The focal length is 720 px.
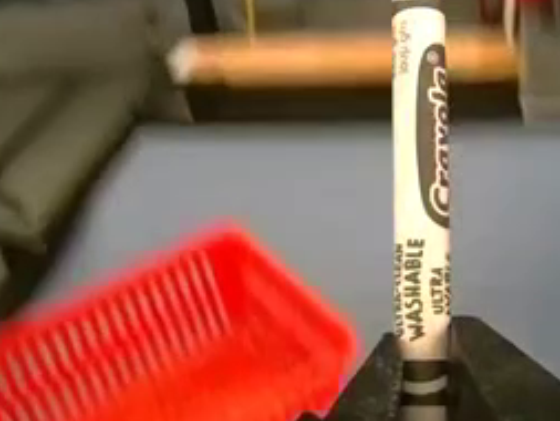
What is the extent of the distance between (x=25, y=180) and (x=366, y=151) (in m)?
1.935

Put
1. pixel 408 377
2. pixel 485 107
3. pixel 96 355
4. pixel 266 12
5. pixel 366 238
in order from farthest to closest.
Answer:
pixel 266 12
pixel 485 107
pixel 366 238
pixel 96 355
pixel 408 377

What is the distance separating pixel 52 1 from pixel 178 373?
11.514ft

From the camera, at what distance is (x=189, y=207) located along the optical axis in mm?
464

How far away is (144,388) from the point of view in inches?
13.50

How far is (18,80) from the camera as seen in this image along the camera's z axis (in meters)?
2.859

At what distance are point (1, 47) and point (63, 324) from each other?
3.142m

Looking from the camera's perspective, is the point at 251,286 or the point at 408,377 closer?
the point at 408,377

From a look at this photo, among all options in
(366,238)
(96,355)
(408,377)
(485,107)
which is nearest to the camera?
(408,377)

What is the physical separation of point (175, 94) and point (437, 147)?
49.5cm

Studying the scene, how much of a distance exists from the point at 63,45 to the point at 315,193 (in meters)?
2.886

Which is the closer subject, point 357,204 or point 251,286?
point 251,286

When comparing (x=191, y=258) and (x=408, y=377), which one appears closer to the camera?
(x=408, y=377)

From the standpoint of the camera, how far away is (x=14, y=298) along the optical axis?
407 millimetres

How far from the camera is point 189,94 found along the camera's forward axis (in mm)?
573

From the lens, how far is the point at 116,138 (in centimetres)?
53.1

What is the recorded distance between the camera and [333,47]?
24.74 inches

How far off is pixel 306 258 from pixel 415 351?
31.4cm

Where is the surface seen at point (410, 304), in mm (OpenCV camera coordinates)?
(18, 13, 96)

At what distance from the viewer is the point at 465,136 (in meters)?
0.474

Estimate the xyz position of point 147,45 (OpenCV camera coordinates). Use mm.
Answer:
(-533, -666, 2960)

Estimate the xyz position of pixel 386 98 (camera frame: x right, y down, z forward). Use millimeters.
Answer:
(78, -81, 522)

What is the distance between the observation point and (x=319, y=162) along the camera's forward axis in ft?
1.576
